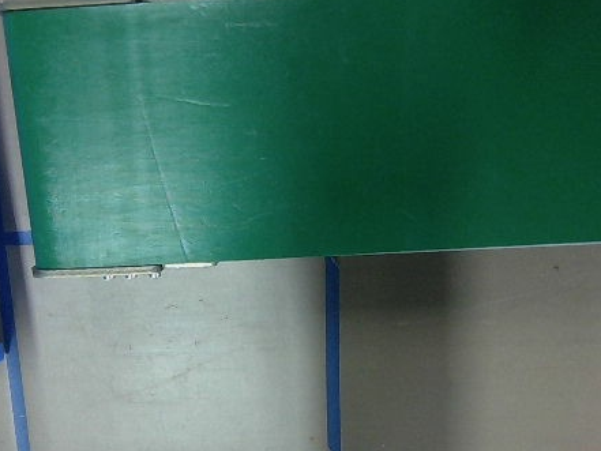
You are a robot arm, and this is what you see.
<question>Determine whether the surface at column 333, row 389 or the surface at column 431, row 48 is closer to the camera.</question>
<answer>The surface at column 431, row 48.</answer>
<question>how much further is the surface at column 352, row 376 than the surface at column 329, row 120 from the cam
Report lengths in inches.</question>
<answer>Approx. 3.8 inches.</answer>
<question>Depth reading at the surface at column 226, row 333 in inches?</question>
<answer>Approx. 18.2 inches.</answer>
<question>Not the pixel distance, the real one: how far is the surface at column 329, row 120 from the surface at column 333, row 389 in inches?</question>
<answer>Approx. 8.2 inches.</answer>
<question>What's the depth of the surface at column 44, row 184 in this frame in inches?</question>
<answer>Approx. 14.7 inches.</answer>
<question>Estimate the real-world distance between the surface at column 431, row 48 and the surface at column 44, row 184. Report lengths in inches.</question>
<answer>Approx. 9.4 inches.</answer>
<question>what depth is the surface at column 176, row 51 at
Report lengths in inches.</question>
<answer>Approx. 14.3 inches.</answer>
